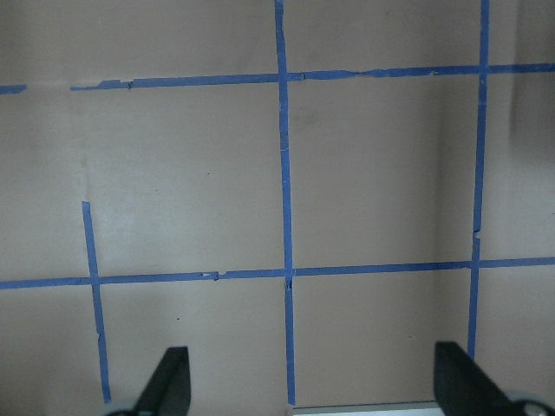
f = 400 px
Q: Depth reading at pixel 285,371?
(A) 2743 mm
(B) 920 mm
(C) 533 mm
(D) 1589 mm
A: (C)
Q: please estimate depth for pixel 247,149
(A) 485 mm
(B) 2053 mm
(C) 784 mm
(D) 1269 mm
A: (A)
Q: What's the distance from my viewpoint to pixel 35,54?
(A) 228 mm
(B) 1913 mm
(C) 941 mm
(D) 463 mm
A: (D)
